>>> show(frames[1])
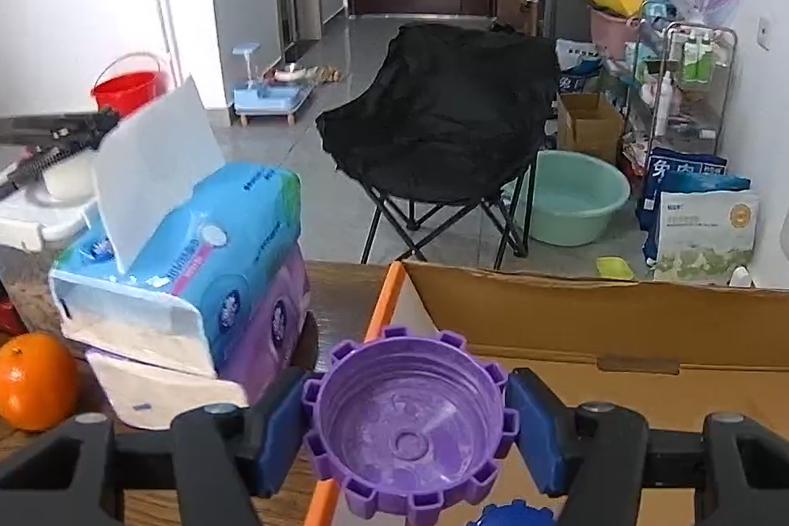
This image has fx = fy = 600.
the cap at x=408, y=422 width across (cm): 4.7
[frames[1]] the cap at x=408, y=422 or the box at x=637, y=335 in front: cap
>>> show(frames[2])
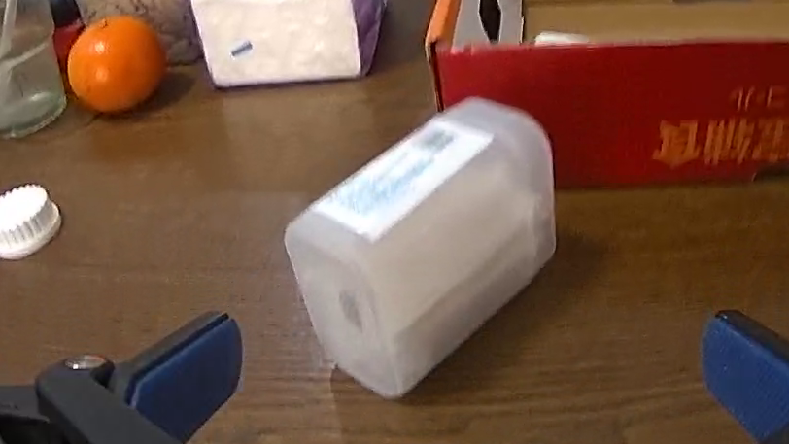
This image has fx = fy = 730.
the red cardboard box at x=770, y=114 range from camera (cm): 28.7
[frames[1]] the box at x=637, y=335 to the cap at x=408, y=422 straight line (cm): 26.6
